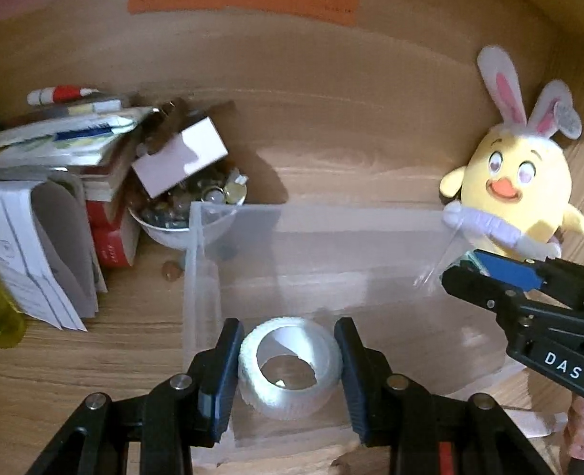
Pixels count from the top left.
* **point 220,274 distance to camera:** 24cm
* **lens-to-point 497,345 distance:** 23cm
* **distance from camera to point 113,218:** 20cm
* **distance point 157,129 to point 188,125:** 3cm
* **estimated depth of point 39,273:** 13cm
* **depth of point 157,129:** 19cm
